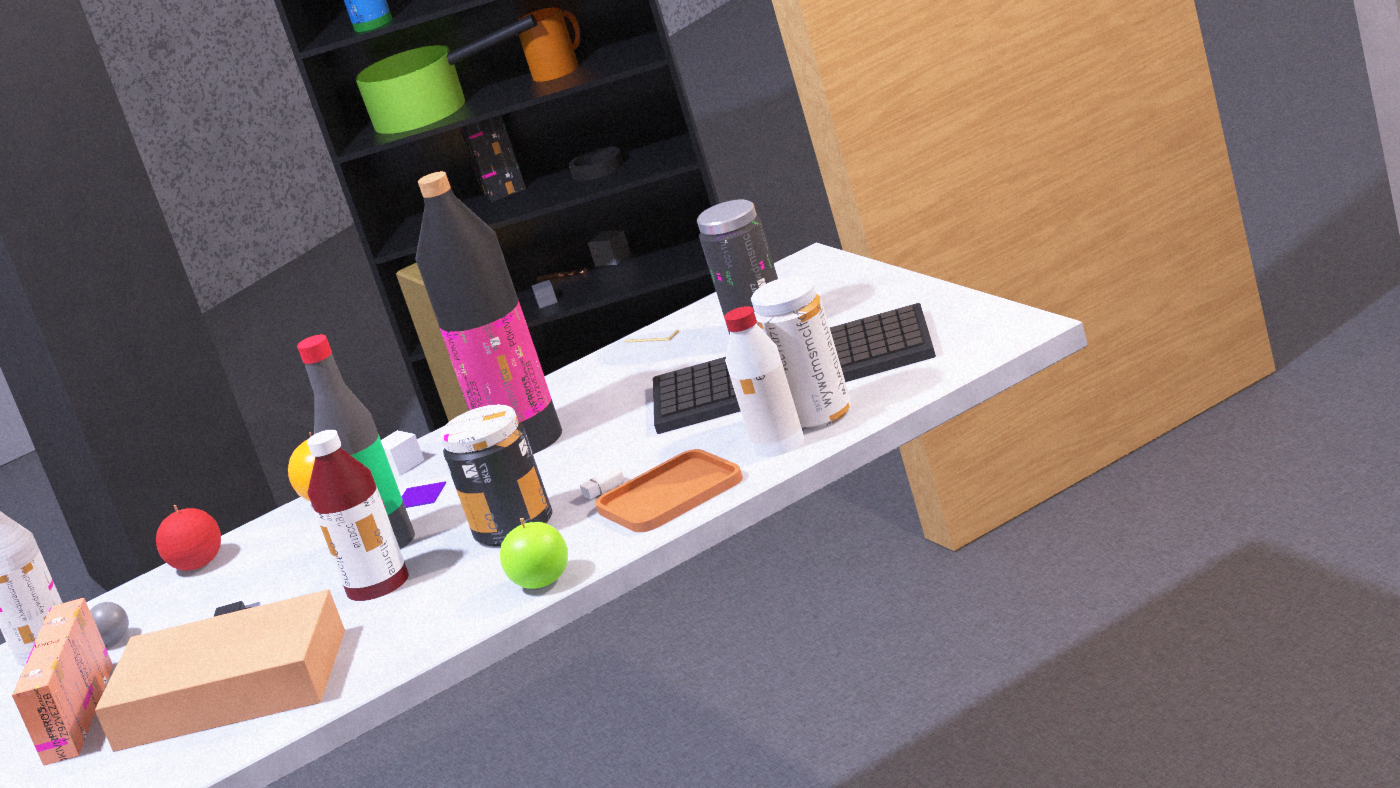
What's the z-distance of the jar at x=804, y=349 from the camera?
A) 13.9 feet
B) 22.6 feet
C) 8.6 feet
C)

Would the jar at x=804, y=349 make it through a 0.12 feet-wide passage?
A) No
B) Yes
A)

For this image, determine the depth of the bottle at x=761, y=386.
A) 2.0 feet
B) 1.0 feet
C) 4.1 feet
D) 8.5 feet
D)

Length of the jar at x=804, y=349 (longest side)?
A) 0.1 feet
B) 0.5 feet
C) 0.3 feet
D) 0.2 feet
B)

